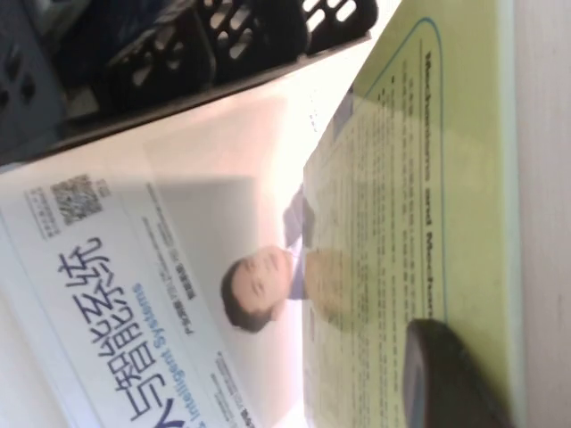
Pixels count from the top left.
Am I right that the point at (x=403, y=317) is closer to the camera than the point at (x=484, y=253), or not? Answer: no
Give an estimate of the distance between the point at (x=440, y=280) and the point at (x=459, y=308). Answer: about 0.011 m
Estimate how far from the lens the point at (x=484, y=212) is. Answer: about 0.095 m
